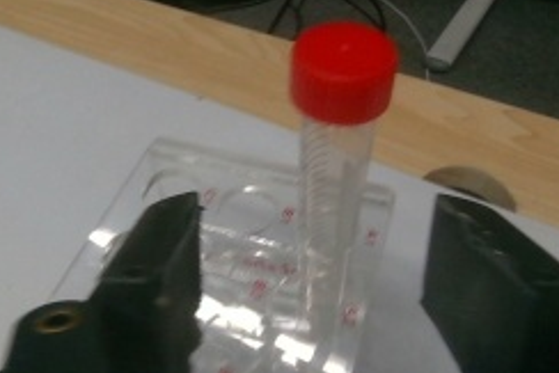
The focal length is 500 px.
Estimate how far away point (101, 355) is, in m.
0.06
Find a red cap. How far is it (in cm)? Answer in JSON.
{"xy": [344, 53], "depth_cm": 9.5}
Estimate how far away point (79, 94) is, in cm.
29.2
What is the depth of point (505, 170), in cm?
26.6
